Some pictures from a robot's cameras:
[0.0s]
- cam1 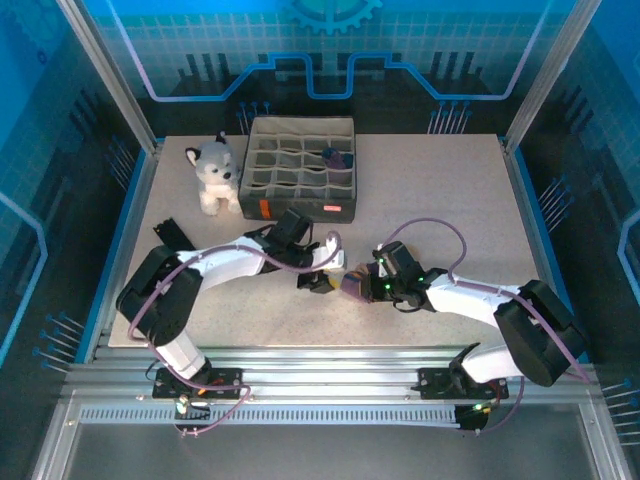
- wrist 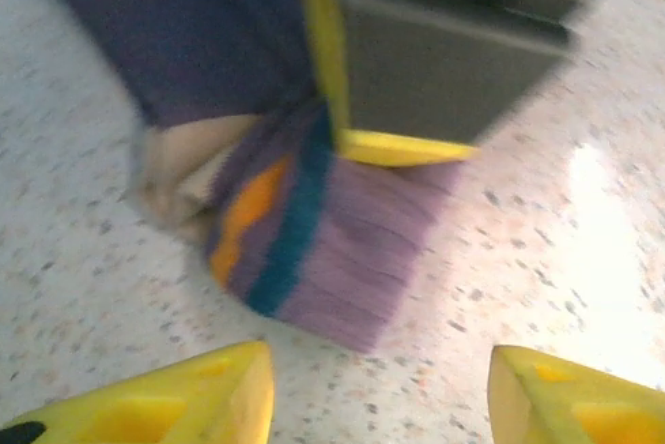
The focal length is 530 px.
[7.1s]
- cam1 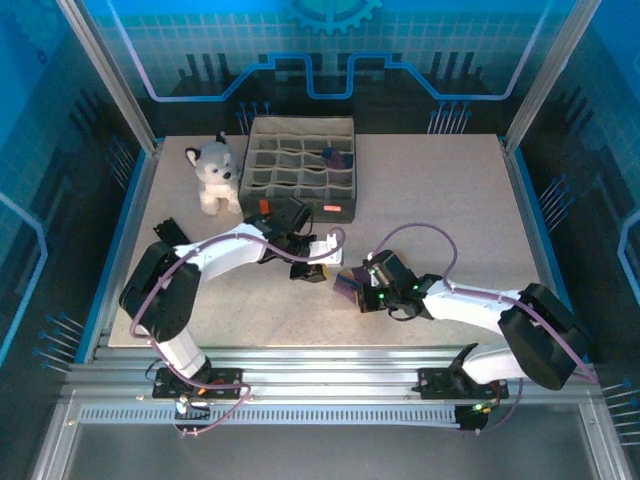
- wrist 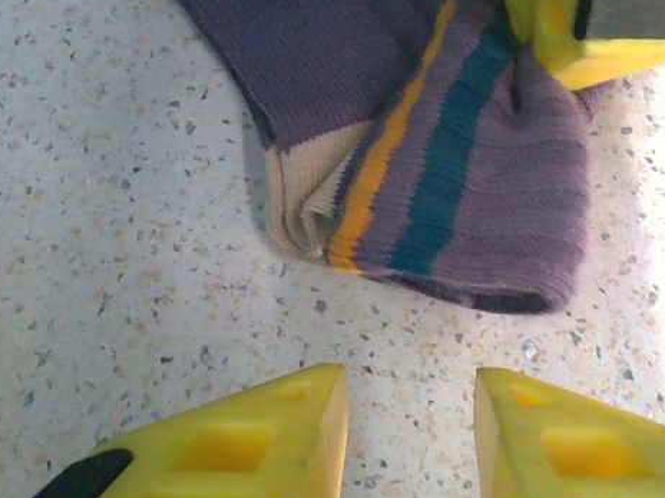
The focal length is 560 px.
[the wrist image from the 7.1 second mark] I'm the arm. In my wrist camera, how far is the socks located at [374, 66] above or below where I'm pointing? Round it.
Just 1in up.
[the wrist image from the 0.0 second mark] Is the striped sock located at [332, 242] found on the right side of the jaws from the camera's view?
No
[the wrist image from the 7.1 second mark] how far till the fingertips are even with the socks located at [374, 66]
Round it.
Roughly 4in.
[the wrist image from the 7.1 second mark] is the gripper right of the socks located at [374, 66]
Yes
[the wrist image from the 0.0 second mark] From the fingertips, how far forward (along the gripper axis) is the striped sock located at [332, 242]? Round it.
Something like 2in.
